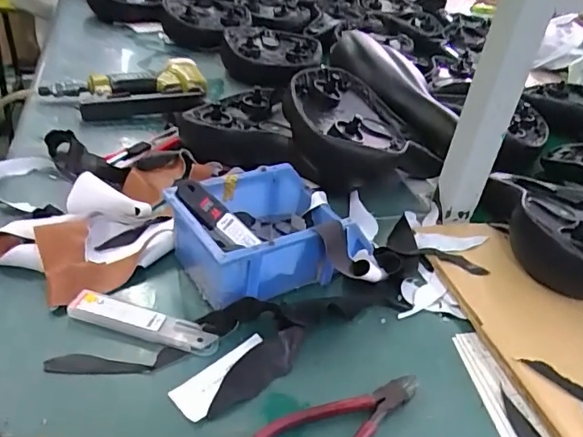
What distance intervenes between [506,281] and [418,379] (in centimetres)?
18.1

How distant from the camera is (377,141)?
611mm

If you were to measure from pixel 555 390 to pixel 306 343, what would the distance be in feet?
0.718

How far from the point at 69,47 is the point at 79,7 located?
0.130 metres

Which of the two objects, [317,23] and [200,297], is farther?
[317,23]

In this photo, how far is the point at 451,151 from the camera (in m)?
0.600

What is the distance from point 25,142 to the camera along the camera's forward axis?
665 millimetres

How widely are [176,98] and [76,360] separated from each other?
0.468 m

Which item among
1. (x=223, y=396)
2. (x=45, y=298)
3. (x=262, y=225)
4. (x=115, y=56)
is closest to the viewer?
(x=223, y=396)

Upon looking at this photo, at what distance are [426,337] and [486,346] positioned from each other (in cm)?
5.6

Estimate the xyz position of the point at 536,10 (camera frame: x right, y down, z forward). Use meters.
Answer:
(0.241, -0.205, 0.479)

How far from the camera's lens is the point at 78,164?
2.029ft

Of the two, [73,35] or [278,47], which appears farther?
[73,35]

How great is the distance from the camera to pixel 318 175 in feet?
2.001

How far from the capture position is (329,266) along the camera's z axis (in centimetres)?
49.2

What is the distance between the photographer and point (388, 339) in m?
0.461

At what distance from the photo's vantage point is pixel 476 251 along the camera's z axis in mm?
566

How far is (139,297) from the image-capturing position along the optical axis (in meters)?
0.476

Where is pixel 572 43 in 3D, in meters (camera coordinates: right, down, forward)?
(0.701, -0.435, 1.206)

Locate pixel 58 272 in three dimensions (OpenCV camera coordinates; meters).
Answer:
(-0.202, 0.047, 0.455)

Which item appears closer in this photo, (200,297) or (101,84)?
(200,297)

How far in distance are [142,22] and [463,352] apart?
0.931 m

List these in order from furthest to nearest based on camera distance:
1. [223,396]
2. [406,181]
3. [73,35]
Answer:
1. [73,35]
2. [406,181]
3. [223,396]
